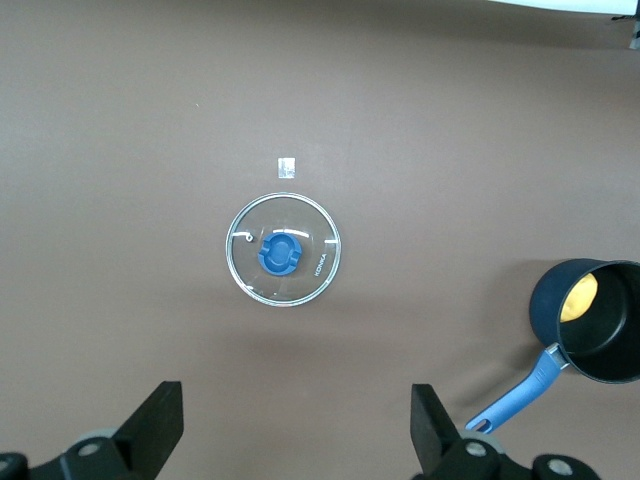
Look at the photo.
**Packing a shelf left to right in the order shown in the photo, does the yellow potato go in after or before the blue knob?
A) before
B) after**
B

**Which direction, left or right, would you tug the yellow potato to get it farther from the middle of the image?
A) left
B) right**
B

